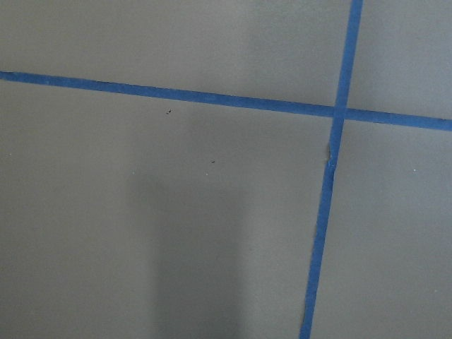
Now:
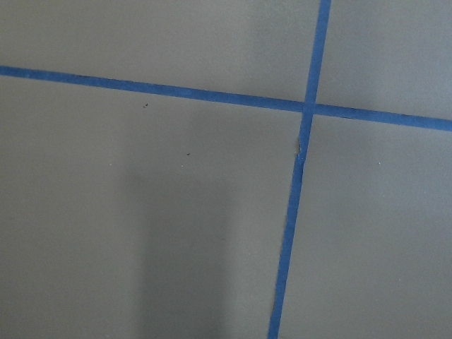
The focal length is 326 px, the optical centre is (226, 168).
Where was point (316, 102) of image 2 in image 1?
[348, 106]
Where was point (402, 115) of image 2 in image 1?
[439, 119]
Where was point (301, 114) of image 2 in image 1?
[331, 119]
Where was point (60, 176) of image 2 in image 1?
[82, 186]
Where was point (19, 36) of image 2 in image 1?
[37, 41]
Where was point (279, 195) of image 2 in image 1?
[308, 204]
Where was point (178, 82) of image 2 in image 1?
[202, 87]
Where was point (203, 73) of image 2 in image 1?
[228, 78]
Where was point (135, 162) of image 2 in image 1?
[158, 170]
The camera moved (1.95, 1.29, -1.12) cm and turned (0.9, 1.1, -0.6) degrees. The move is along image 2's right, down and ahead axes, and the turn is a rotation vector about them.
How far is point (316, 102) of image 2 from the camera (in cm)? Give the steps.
Same point in image 1: (348, 106)
Lens distortion: small
Corrected for the turn = (348, 106) rotated by (-0.9, -1.1, 0.6) degrees = (341, 113)
Parallax in x = 341 - 316 = 25 px
Pixels from centre = 341 - 226 = 115 px
Depth = (focal length × move right - pixels from centre × move ahead) / parallax = (326 × 1.95 - 115 × (-1.12)) / 25 = (635.7 - (-128.8)) / 25 = 764.5 / 25 = 30.6 cm
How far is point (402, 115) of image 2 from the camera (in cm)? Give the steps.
Same point in image 1: (439, 119)
Lens distortion: small
Corrected for the turn = (439, 119) rotated by (-0.9, -1.1, 0.6) degrees = (430, 127)
Parallax in x = 430 - 402 = 28 px
Pixels from centre = 430 - 226 = 204 px
Depth = (focal length × move right - pixels from centre × move ahead) / parallax = (326 × 1.95 - 204 × (-1.12)) / 28 = (635.7 - (-228.48)) / 28 = 864.18 / 28 = 30.9 cm
